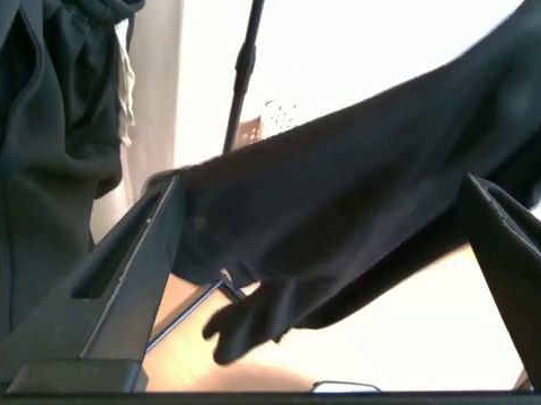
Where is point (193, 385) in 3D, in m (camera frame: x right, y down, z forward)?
(-0.215, 0.514, 1.040)

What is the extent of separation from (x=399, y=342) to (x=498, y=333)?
0.443 metres

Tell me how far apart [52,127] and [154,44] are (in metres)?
0.551

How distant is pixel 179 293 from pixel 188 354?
20.0 centimetres

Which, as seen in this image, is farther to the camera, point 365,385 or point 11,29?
point 365,385

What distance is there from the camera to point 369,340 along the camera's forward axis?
1.231 meters

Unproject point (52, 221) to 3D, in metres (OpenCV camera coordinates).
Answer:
(-0.156, 0.013, 0.274)

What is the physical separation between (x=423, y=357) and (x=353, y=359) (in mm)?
264

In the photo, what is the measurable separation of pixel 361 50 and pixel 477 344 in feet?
3.766

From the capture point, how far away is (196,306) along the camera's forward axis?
1190 mm

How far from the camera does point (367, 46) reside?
1.215 meters

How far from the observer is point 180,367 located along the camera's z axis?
1.068m

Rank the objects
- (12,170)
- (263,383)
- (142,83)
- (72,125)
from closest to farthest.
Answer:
(12,170), (72,125), (142,83), (263,383)

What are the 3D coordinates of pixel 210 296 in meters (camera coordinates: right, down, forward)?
(-0.196, 0.308, 1.218)

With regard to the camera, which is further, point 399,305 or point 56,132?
point 399,305

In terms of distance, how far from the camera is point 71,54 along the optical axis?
31.5 centimetres

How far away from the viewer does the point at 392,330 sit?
127.3 centimetres

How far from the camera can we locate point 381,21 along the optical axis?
114.8cm

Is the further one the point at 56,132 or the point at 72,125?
the point at 72,125

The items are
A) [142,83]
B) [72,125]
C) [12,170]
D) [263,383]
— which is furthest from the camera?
[263,383]

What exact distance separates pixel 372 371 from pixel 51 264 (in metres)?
1.121

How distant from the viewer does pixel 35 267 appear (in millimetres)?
279

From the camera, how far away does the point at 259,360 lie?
1.120m
